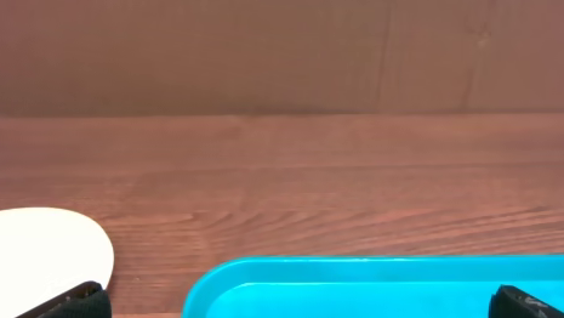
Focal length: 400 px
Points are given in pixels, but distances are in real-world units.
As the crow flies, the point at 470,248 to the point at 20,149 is 556mm.
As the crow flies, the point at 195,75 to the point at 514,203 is 457mm.
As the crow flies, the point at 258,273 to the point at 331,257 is 60mm.
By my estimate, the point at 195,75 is 600mm from the camera.
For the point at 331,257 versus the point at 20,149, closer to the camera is the point at 331,257.
